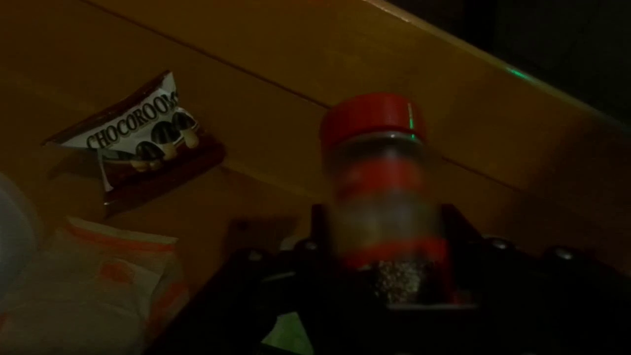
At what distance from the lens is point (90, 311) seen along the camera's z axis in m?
0.238

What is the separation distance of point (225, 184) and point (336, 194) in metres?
0.182

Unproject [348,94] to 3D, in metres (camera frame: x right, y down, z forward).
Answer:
(0.025, -0.068, 0.287)

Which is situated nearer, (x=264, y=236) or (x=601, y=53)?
(x=264, y=236)

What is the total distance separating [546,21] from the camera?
1.025 metres

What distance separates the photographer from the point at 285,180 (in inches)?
12.27

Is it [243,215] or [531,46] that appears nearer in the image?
[243,215]

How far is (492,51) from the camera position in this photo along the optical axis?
3.400 feet

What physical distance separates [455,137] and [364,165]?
18.5cm

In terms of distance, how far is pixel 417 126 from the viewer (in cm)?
16.0

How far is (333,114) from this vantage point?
0.544 feet

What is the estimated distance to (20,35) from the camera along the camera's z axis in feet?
0.863

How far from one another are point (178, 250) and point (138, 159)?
0.096 m

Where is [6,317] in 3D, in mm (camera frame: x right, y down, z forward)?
(-191, 85, 223)

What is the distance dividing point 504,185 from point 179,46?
292 mm

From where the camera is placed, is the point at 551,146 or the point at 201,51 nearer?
the point at 201,51

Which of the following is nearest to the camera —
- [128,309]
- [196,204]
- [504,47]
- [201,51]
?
[128,309]

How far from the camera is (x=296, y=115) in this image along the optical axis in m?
0.292

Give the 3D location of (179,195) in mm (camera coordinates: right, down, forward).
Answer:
(-120, 13, 312)

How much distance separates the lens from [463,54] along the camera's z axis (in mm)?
278

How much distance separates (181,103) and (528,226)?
32.4 cm

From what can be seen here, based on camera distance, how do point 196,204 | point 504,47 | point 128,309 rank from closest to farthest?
point 128,309
point 196,204
point 504,47
